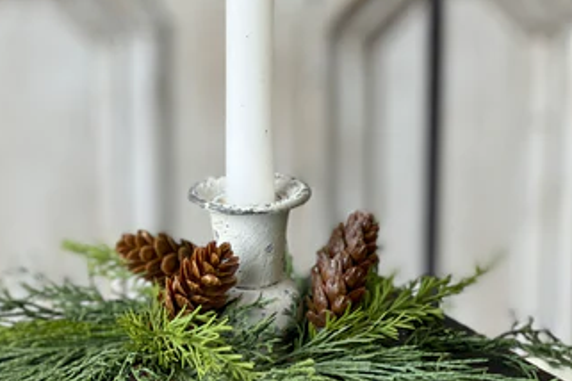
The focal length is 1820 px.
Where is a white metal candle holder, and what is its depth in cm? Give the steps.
Pixel: (257, 243)
Opposite edges: (223, 177), (284, 328)
Size in the image = sqrt((284 - 223)**2 + (328 - 177)**2) = 163 px
Real size ~ 7.2 cm
Depth = focal length * real size / size in the image = 1820 * 7.2 / 163 = 80.4 cm
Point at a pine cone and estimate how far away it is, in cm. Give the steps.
Pixel: (343, 267)
Opposite edges: (316, 326), (369, 214)
Size in the image = sqrt((369 - 316)**2 + (326 - 214)**2) = 124 px
Real size ~ 5.5 cm
Depth = focal length * real size / size in the image = 1820 * 5.5 / 124 = 80.7 cm
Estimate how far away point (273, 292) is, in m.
0.803
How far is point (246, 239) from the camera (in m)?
0.800
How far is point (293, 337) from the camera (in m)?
0.808
